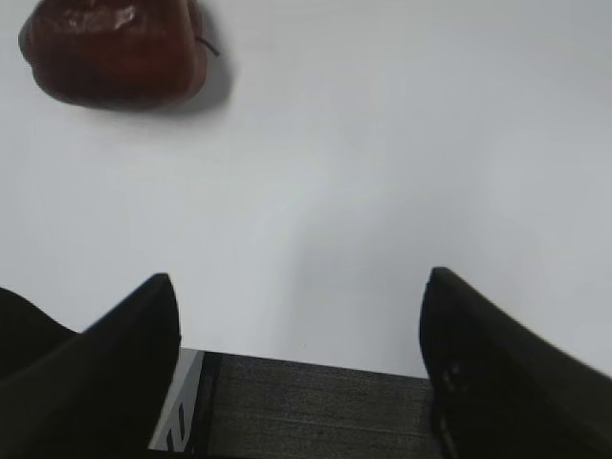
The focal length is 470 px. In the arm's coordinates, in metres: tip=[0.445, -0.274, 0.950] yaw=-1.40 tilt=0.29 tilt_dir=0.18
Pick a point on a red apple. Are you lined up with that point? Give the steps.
Red apple: at (113, 49)
Where the gripper would land: (299, 217)
Offset right in the picture ≈ -0.078 m
Offset up in the picture ≈ 0.082 m
Picture right, in the arm's axes = (cos(yaw), sin(yaw)) = (cos(-1.40), sin(-1.40)) = (0.170, -0.985)
Picture up, in the arm's axes = (-sin(yaw), cos(yaw)) = (0.985, 0.170)
Move = offset right × picture right + offset up × picture up = -0.078 × (0.170, -0.985) + 0.082 × (0.985, 0.170) = (0.068, 0.091) m
New position = tip + move = (0.445, -0.274) + (0.068, 0.091) = (0.513, -0.183) m
Distance to move = √(0.068² + 0.091²) = 0.114 m
Lined up (within 0.02 m)? 0.114 ≥ 0.02, so no
